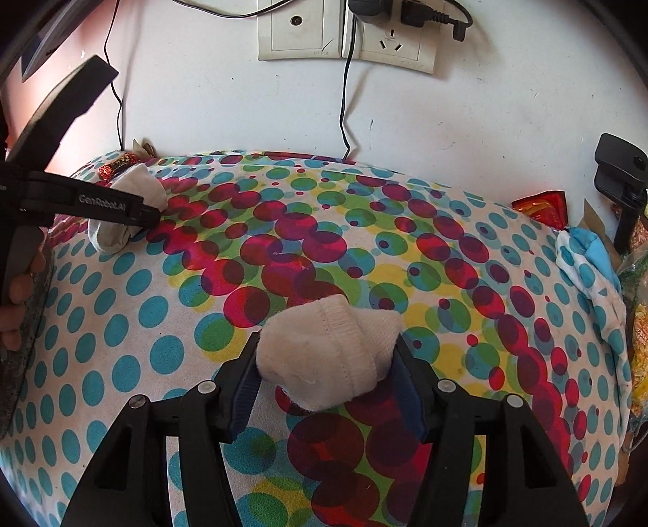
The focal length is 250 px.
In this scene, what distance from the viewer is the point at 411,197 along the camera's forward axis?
8.25 inches

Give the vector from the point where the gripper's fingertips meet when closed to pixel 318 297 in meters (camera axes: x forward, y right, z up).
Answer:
(0.013, -0.003, 0.024)

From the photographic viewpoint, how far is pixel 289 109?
0.703 ft

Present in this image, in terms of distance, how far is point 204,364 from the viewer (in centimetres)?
11.4

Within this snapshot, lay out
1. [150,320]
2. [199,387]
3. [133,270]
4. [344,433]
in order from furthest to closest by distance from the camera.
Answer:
[133,270] > [150,320] > [344,433] > [199,387]

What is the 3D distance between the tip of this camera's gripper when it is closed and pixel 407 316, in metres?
0.050

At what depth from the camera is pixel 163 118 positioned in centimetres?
23.6

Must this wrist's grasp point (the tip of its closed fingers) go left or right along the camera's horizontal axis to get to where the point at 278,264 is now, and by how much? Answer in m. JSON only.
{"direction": "left", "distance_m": 0.029}

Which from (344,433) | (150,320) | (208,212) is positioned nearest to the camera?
(344,433)

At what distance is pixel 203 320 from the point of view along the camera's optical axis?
130 mm

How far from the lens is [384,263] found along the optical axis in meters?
0.160

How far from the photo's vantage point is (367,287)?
14.8 centimetres

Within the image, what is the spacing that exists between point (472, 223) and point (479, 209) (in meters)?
0.031

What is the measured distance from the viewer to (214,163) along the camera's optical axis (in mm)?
249

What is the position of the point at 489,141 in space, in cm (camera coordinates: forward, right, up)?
(18.0, 16.6, 13.3)

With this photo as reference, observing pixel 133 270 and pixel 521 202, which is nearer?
pixel 133 270

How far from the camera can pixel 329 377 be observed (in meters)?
0.089

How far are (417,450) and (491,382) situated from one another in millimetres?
58

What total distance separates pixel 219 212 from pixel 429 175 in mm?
211

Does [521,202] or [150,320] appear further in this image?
[521,202]

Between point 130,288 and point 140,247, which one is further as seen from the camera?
point 140,247

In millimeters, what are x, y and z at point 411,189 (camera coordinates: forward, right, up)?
(217, 84, 82)

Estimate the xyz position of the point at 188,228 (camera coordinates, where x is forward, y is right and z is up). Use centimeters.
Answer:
(17.8, -10.8, 3.8)

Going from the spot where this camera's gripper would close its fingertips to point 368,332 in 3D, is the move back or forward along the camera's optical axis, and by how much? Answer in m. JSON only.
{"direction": "back", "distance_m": 0.030}

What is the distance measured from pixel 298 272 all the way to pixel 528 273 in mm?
190

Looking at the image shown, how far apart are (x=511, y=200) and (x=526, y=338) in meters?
0.178
